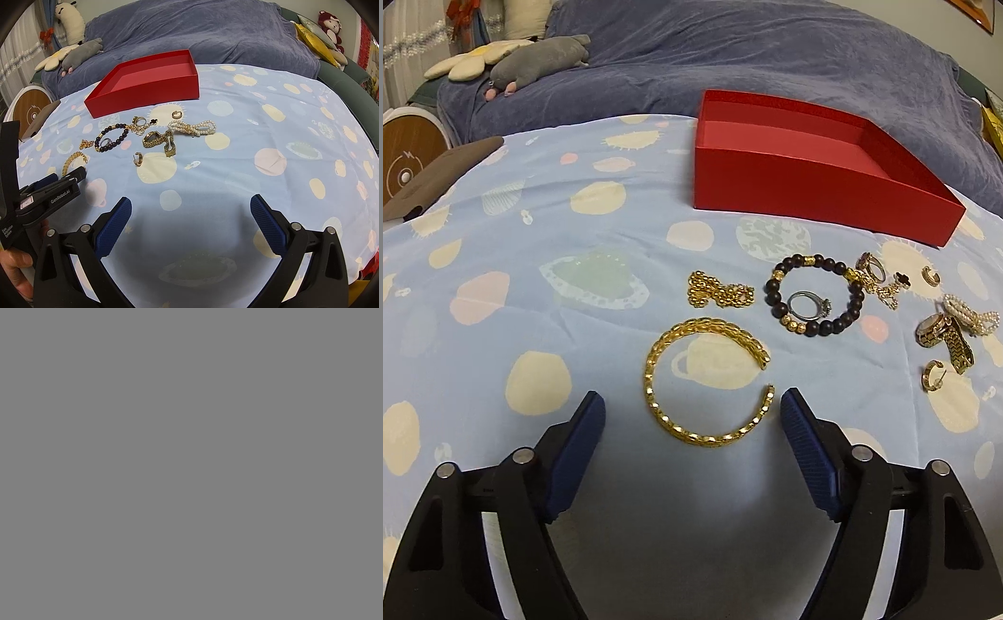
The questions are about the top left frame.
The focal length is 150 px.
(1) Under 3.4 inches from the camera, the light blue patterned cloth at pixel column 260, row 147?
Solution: no
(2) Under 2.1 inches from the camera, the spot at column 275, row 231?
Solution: no
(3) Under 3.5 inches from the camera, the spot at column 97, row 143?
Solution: no
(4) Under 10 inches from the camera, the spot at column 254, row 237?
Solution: yes
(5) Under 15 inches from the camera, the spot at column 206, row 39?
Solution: no
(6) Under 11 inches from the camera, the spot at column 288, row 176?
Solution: yes
